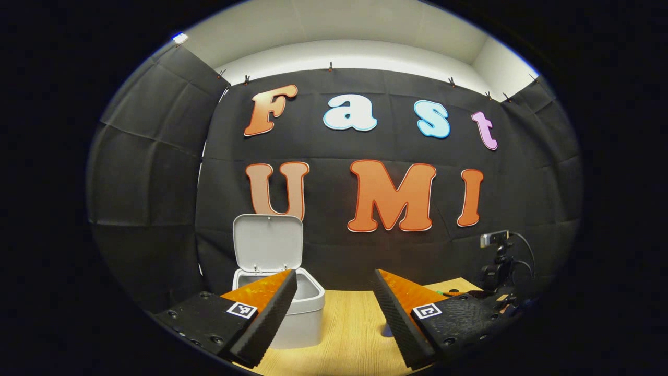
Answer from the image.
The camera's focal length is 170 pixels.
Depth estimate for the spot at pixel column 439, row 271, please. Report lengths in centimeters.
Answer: The camera is 67.5 cm from the spot at pixel column 439, row 271.
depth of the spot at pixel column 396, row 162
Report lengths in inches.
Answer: Maybe 26.8 in.
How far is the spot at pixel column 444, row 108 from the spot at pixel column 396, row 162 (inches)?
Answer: approx 20.7 in
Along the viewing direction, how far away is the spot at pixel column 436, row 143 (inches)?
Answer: I'd say 27.1 in.
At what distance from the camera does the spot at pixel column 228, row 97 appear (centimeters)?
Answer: Roughly 80.4 cm from the viewpoint.
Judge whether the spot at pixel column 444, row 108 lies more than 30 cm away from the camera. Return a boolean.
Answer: True
